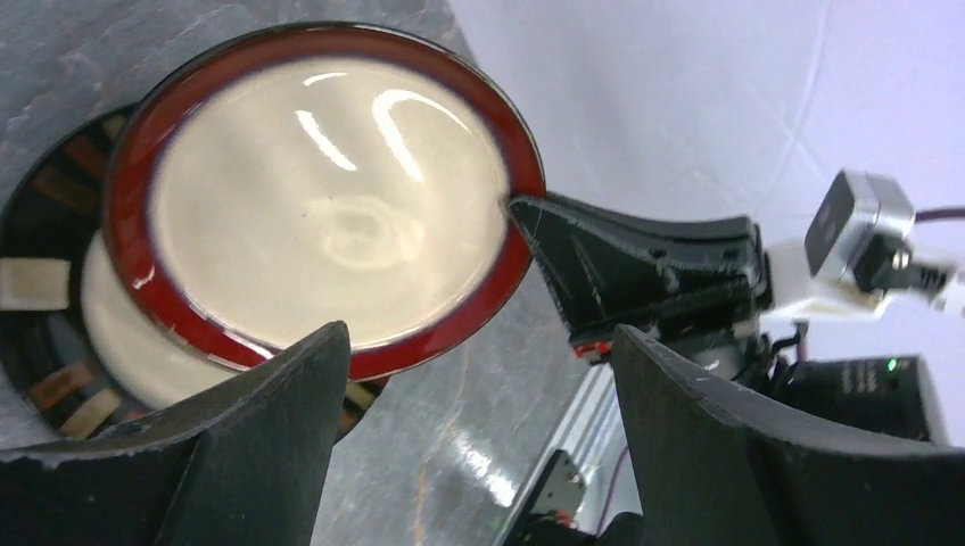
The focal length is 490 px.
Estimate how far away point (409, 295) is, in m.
0.290
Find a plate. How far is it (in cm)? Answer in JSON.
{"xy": [327, 156], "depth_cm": 22.6}
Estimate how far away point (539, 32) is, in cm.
47.6
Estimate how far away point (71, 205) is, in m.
0.231
